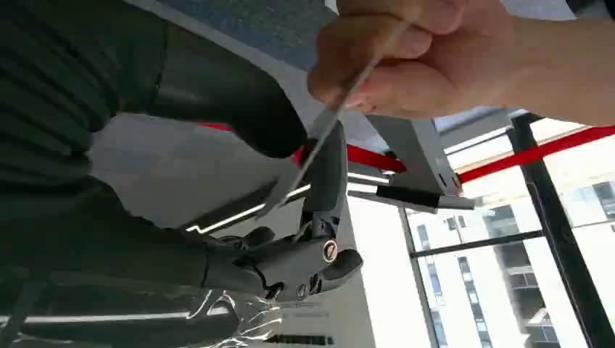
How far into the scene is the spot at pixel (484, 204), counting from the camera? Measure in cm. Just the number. 294.2
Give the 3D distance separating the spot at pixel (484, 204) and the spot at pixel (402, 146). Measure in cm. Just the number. 233.6
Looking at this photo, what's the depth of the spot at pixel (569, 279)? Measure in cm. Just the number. 238.9
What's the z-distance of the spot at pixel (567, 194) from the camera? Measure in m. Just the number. 2.511
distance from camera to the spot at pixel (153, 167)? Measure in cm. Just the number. 281.7
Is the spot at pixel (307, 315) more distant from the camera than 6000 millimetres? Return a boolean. false
